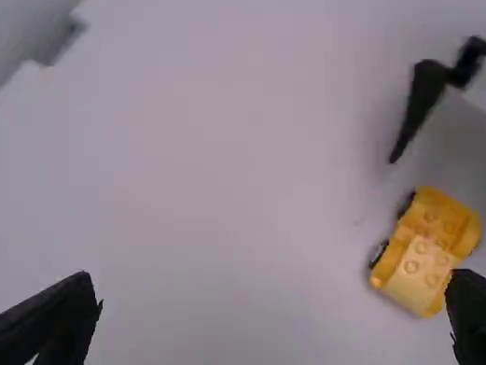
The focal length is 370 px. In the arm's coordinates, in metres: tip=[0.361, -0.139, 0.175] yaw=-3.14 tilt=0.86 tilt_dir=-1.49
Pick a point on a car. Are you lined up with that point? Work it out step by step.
Car: at (427, 251)
Going straight down, the gripper lands at: (296, 305)
Gap right in the picture ≈ 0.098 m
Gap up in the picture ≈ 0.036 m
Picture right, in the arm's axes = (cos(yaw), sin(yaw)) = (cos(-3.14), sin(-3.14)) = (-1.000, -0.002)
Picture up, in the arm's axes = (-sin(yaw), cos(yaw)) = (0.002, -1.000)
Move = gap right × picture right + gap up × picture up = 0.098 × (-1.000, -0.002) + 0.036 × (0.002, -1.000) = (-0.098, -0.036) m
Goal = tip + move = (0.361, -0.139) + (-0.098, -0.036) = (0.263, -0.175) m
Distance to move = √((-0.098)² + (-0.036)²) = 0.104 m
Lined up (within 0.02 m)? 0.104 ≥ 0.02, so no
